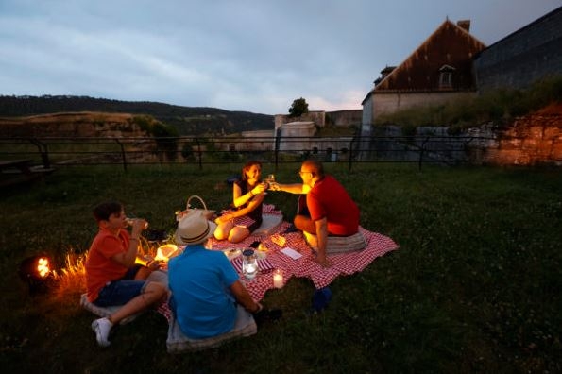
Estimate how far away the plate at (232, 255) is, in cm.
458.8
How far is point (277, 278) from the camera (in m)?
3.93
